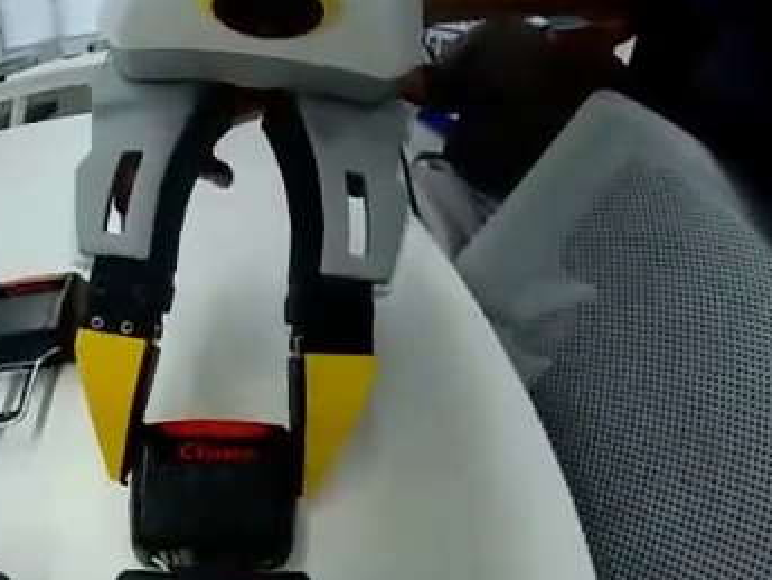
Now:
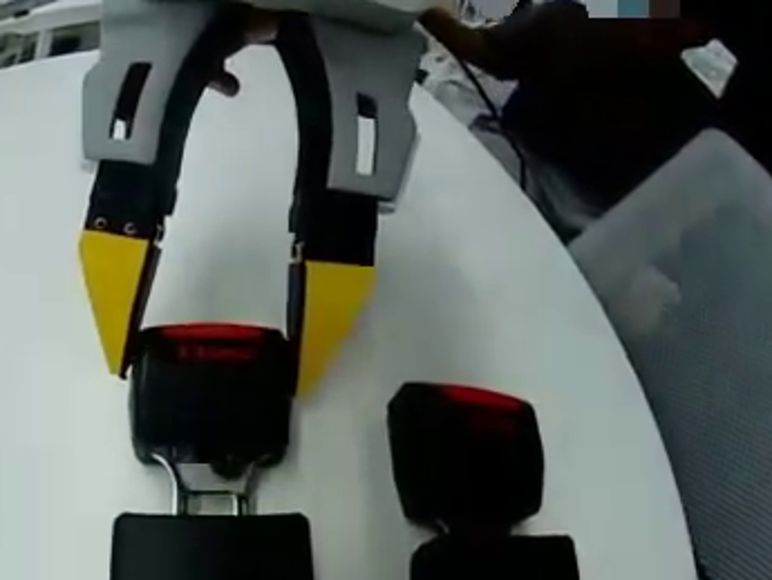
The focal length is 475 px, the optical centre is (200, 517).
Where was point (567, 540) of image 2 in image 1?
[298, 577]
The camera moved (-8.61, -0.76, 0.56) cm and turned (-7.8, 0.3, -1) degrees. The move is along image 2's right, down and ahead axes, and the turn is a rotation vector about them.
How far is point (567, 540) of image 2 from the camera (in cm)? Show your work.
Same point in image 1: (298, 577)
Lens distortion: too large to triangulate
Depth ≈ 11.1 cm
